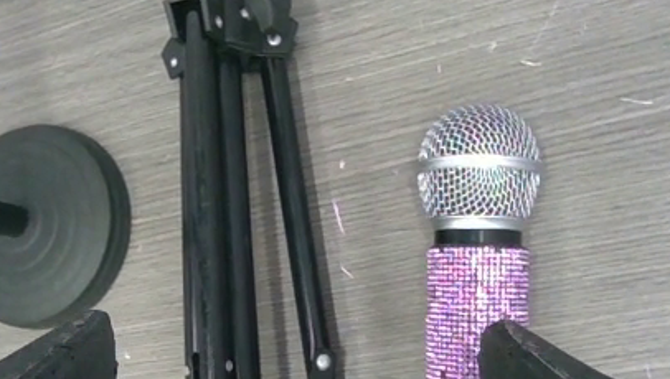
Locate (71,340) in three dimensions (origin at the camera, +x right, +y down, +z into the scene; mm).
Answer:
(-46, 27, 122)

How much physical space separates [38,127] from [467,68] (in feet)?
0.725

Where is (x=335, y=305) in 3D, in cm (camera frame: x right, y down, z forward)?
(0.0, 5.4, 32.7)

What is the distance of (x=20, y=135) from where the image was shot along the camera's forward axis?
0.374 m

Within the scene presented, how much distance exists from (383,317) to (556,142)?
107mm

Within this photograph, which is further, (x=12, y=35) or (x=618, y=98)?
(x=12, y=35)

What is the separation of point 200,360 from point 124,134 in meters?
0.146

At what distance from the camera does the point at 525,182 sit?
27.7cm

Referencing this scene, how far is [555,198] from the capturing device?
310mm

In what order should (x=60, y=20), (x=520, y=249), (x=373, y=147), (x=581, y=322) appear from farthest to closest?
(x=60, y=20), (x=373, y=147), (x=581, y=322), (x=520, y=249)

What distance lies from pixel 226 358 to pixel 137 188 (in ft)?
0.402

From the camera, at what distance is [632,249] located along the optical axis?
29.8 centimetres

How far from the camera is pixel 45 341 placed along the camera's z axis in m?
0.121

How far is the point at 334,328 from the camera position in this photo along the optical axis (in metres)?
0.325

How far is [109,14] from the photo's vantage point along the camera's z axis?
39.0cm

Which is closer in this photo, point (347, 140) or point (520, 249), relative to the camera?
point (520, 249)

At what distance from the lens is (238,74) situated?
0.330m

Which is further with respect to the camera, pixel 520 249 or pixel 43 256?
pixel 43 256

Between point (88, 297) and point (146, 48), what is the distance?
0.438ft

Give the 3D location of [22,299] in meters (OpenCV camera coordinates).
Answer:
(-0.160, 0.056, 0.355)

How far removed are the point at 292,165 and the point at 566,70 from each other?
127mm

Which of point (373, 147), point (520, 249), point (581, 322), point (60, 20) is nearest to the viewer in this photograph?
point (520, 249)

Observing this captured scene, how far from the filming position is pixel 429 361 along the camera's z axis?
28.3cm
